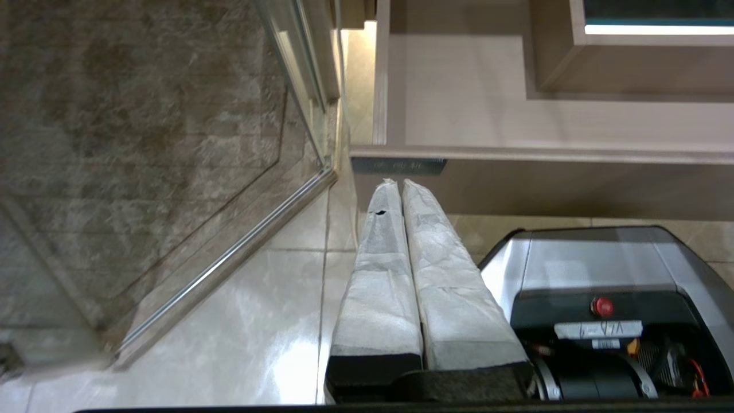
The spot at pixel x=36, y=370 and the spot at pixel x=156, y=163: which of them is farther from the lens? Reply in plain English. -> The spot at pixel x=156, y=163 is further.
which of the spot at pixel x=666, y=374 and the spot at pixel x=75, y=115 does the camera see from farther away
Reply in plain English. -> The spot at pixel x=75, y=115 is further.
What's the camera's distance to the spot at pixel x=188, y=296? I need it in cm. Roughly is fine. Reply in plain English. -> About 62 cm.
